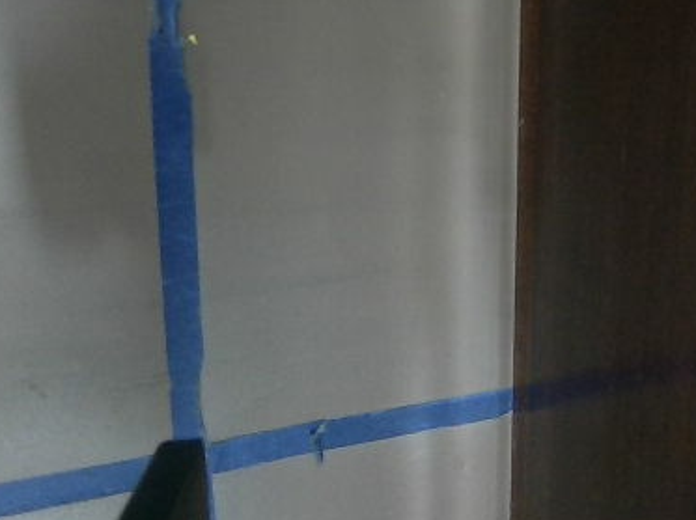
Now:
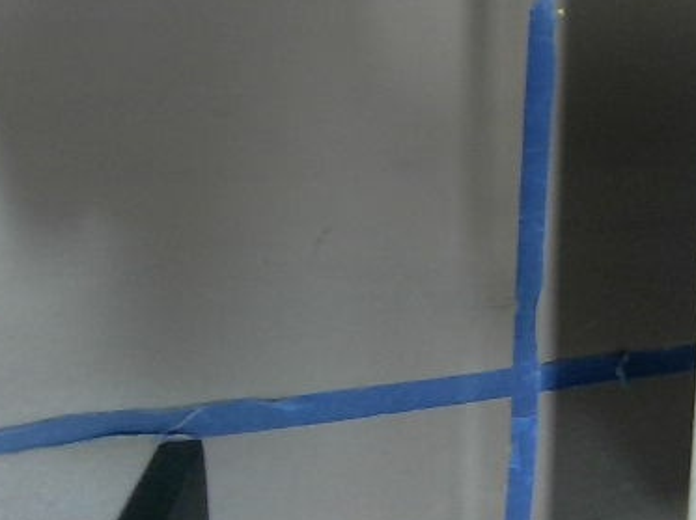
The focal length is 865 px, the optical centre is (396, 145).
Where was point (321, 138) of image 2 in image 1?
out of view
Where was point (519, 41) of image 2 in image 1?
[138, 77]
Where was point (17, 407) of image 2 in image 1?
out of view
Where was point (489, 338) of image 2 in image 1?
[139, 420]
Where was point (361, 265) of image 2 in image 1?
out of view
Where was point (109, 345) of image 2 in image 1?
out of view
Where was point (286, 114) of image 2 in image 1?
out of view
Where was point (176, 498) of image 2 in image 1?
on the gripper
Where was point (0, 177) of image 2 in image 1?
out of view
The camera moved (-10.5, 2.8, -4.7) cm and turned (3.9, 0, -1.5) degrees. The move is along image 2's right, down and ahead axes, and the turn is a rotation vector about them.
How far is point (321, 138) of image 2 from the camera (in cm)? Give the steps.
In image 1: out of view, so can't triangulate
Depth ≈ 25.5 cm
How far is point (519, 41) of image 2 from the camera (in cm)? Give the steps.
In image 1: (138, 77)
Lens distortion: small
Without the rotation = (138, 77) rotated by (-3.9, 0, 1.5) degrees = (140, 129)
Parallax in x = 140 - 519 = -379 px
Pixels from centre = 140 - 396 = -256 px
Depth = (focal length × move right - pixels from centre × move ahead) / parallax = (865 × (-10.5) - (-256) × (-4.7)) / (-379) = (-9082.5 - 1203.2) / (-379) = -10285.7 / (-379) = 27.1 cm
